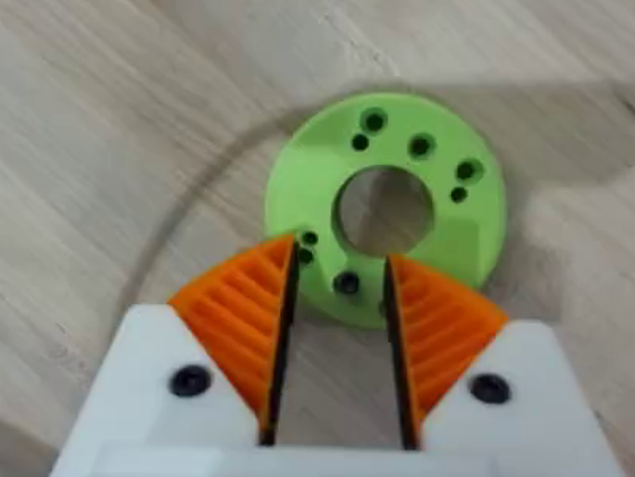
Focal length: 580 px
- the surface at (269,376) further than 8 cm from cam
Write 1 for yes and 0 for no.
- 1
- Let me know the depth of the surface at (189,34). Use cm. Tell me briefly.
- The z-distance from the camera to the surface at (189,34) is 22 cm.
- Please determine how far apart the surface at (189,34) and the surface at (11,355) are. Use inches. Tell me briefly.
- The surface at (11,355) lies at a distance from the surface at (189,34) of about 6 in.
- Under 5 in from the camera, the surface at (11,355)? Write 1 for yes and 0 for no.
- 0
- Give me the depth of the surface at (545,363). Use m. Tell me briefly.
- The distance from the camera to the surface at (545,363) is 0.15 m.
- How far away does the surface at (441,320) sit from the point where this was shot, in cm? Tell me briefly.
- Seen from the camera, the surface at (441,320) lies at a depth of 17 cm.
